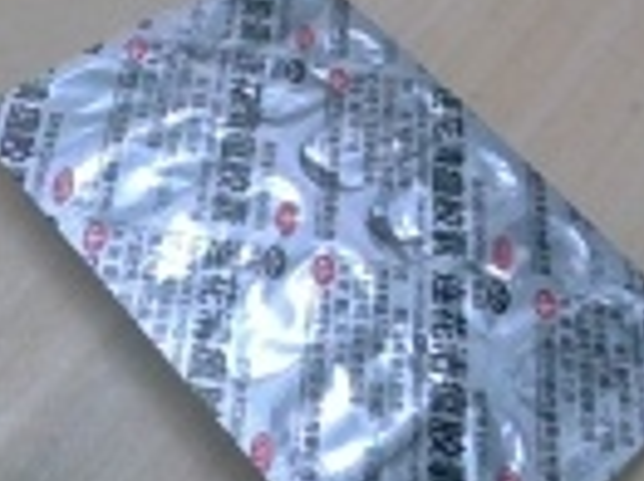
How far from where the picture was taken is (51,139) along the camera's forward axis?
0.14m

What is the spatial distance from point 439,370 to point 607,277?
28mm

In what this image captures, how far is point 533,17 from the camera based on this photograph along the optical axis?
0.582 feet

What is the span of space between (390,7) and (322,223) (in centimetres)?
5.2

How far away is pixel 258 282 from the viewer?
0.13 meters

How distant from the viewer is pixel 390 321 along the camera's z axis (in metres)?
0.13

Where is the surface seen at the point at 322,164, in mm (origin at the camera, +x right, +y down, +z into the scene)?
(0, -10, 141)

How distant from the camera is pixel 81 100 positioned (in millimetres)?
140

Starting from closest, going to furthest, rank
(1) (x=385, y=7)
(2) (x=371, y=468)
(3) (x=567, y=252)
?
(2) (x=371, y=468), (3) (x=567, y=252), (1) (x=385, y=7)

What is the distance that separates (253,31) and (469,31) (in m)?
0.04

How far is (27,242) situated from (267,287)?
0.109 feet

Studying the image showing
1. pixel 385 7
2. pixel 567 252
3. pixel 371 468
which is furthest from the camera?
pixel 385 7

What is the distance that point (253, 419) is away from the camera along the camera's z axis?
0.12 m

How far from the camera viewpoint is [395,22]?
17.0cm

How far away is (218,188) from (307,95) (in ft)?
0.07

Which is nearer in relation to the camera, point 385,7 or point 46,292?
point 46,292

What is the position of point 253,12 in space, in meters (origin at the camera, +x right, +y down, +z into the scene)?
(-0.010, -0.033, 0.154)

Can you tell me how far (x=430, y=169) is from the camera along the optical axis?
144 mm

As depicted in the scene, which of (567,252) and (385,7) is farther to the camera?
(385,7)

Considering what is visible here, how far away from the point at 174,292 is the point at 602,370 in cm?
5.3

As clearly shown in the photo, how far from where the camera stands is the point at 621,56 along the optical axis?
176mm

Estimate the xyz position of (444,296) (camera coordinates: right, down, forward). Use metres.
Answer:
(0.015, 0.007, 0.134)
